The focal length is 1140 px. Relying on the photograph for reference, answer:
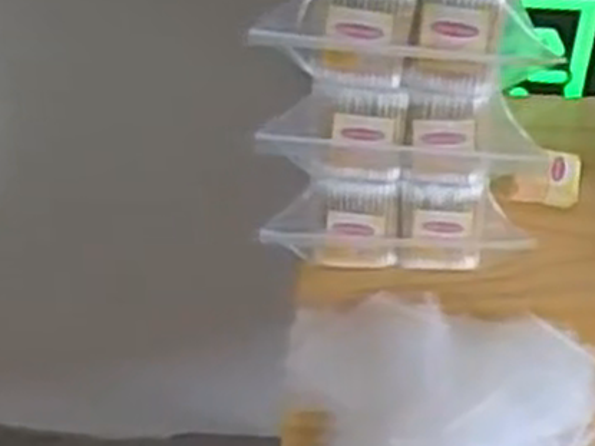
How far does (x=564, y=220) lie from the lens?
0.827m

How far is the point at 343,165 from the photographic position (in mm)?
745

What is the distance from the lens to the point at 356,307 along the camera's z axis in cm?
76.6

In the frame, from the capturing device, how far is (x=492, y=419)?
663mm

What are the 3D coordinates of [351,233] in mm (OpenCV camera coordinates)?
(37, 7, 774)

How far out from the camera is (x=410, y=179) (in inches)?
29.27

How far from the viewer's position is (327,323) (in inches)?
29.78

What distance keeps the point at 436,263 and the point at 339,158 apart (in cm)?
11.1

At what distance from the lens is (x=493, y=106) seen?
708mm

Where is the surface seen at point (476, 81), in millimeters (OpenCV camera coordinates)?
(109, -87, 689)

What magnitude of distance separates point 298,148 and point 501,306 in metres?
0.174

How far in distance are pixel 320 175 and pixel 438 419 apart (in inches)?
7.16

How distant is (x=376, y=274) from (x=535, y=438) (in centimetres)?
18.4

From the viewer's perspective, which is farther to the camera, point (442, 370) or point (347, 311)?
point (347, 311)

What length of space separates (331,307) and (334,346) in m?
0.043

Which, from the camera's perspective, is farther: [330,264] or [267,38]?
[330,264]

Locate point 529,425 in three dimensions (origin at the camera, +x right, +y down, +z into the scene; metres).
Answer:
(0.136, 0.119, 0.661)

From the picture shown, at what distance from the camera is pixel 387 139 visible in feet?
2.389

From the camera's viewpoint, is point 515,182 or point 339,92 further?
point 515,182

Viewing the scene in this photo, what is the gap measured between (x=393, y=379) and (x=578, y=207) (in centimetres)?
23.2

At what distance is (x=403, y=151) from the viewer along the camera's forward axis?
0.732 meters
